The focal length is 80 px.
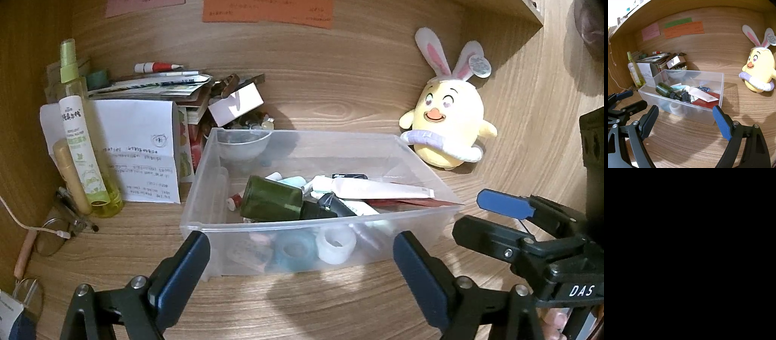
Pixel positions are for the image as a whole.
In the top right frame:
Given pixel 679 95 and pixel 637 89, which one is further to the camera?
pixel 637 89

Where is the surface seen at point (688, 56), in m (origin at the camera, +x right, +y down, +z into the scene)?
(-0.015, -0.143, 0.401)

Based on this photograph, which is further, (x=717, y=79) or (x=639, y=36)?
(x=639, y=36)

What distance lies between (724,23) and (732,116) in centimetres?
36.5

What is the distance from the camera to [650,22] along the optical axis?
0.977 feet

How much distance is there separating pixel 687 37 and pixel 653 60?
0.650 feet

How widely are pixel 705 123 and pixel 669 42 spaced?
41.3 centimetres

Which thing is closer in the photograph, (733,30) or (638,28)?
(733,30)

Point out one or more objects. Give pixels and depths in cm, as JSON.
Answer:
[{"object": "red flat packet", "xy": [705, 103], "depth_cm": 17.4}]

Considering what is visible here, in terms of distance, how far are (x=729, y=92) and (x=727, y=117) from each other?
8.93 inches

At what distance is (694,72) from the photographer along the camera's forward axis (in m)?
0.29

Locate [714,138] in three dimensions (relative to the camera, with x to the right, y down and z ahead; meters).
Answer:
(0.058, 0.131, 0.157)

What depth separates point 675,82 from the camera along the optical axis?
1.198 ft

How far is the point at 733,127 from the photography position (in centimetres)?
6.7

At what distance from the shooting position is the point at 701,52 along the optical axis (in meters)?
0.37

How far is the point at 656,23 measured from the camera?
325 mm

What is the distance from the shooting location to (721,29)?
277mm

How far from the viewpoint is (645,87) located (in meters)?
0.25
